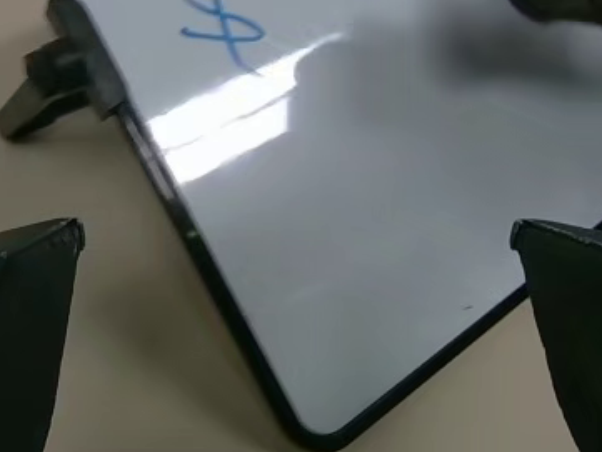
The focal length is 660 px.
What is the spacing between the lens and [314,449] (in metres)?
0.183

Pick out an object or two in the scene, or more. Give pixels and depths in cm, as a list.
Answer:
- drawing (225, 27): 19.1 cm

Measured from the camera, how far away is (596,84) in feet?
0.848

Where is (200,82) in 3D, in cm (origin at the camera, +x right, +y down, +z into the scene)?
(-2.8, -4.1, 18.5)

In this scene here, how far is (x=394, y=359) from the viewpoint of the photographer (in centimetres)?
19.7

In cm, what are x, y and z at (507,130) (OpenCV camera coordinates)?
(7.1, -3.3, 23.3)

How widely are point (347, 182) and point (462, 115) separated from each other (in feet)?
0.174

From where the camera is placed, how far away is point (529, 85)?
0.242 metres

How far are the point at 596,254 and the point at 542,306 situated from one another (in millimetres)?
17

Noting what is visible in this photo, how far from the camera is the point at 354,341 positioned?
19.2 centimetres

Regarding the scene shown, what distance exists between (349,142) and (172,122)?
5.6 centimetres

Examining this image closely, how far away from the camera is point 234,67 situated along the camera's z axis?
19.0cm

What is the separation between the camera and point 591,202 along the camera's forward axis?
0.245 m

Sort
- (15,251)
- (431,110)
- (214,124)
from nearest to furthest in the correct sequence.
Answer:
(15,251) < (214,124) < (431,110)

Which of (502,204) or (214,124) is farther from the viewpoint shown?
(502,204)

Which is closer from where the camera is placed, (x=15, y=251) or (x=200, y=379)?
(x=15, y=251)

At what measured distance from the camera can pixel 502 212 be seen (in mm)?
226

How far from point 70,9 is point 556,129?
172mm
